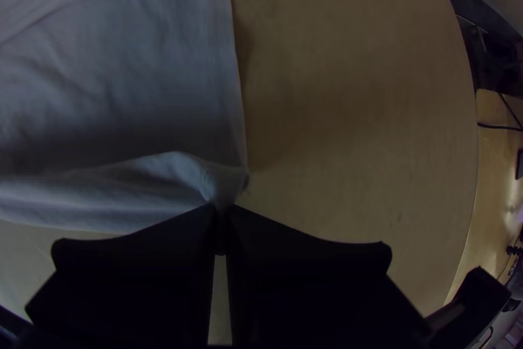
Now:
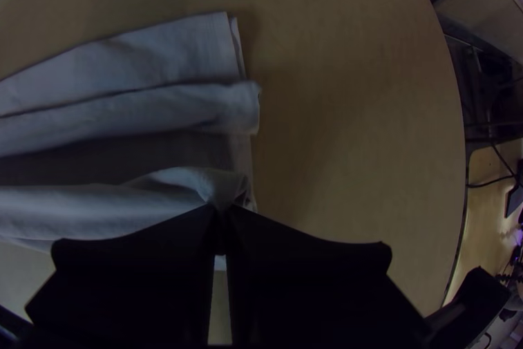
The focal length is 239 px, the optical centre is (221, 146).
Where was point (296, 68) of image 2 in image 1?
out of view
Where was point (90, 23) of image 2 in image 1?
out of view
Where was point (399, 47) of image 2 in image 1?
out of view
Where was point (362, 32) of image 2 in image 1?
out of view
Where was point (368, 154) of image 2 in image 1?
[354, 7]
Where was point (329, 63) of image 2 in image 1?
out of view
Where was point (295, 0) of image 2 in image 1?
out of view
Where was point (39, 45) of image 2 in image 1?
out of view
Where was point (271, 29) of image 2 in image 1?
out of view
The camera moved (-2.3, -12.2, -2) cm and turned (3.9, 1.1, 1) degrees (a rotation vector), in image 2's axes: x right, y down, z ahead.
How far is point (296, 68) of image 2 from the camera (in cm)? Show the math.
Same point in image 1: out of view, so can't triangulate
Estimated depth ~ 19.5 cm
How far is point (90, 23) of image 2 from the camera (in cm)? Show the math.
Same point in image 1: out of view, so can't triangulate
Estimated depth ~ 20.4 cm
